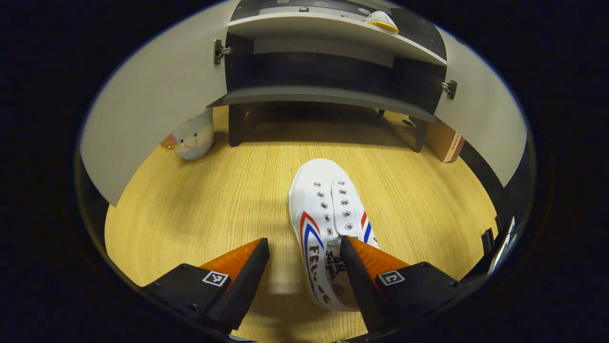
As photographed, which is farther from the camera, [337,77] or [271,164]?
[337,77]

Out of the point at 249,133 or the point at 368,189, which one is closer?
the point at 368,189

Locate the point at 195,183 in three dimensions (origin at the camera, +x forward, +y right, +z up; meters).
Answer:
(0.225, -0.195, -0.021)

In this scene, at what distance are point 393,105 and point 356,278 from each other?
0.319m

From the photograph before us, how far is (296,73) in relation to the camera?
1.291ft

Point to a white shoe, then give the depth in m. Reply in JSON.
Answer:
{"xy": [328, 223], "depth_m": 0.145}

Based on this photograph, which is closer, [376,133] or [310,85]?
[310,85]

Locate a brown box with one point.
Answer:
(445, 142)

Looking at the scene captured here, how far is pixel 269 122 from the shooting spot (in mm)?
385

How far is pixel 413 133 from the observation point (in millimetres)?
419

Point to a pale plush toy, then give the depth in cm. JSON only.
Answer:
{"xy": [192, 138], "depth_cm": 22.7}

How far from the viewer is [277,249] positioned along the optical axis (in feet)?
0.533

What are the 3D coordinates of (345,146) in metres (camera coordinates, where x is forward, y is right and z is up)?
(0.317, 0.093, 0.063)

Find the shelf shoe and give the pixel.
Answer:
[381,20]

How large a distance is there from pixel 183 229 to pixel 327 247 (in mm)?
206

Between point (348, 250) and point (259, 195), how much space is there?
0.507 ft

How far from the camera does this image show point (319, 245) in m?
0.130

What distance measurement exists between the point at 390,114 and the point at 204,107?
25.03 inches

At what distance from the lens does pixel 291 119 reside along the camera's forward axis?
1.328 ft

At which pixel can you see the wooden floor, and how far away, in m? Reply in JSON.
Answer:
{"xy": [200, 199], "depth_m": 0.202}

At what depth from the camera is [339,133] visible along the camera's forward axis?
360 millimetres

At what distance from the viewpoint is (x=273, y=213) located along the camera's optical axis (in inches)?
7.82
